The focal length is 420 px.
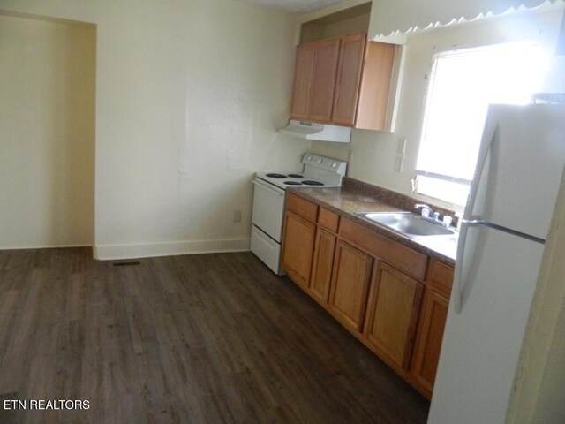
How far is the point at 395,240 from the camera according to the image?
249 centimetres

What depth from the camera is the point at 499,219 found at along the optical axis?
155 centimetres

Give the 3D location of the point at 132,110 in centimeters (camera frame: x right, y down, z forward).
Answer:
(-137, -93, 388)

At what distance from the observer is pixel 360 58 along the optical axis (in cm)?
337

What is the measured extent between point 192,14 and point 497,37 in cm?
267

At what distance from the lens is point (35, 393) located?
214 cm

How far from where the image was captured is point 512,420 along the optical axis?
2.12ft

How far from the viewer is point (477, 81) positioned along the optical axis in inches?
106

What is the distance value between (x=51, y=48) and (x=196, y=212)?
2.00 m

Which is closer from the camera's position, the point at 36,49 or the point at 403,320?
the point at 403,320

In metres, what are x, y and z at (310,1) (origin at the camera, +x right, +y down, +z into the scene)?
(0.25, -1.90, 3.80)

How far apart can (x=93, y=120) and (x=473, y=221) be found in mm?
3736

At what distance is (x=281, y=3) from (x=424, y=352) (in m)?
3.30

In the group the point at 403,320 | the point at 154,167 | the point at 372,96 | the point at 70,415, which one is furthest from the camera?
the point at 154,167

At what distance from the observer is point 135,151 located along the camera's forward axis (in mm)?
3961

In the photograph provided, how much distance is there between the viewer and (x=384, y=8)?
3.10m

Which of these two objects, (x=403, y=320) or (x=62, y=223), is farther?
(x=62, y=223)

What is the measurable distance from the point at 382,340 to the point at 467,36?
202 cm

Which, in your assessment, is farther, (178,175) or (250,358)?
(178,175)

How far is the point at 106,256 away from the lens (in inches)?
159

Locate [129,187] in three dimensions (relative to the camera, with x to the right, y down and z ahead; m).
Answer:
(-1.46, -0.23, 4.01)

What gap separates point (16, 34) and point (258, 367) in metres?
3.54

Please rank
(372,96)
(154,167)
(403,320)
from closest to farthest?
(403,320) → (372,96) → (154,167)
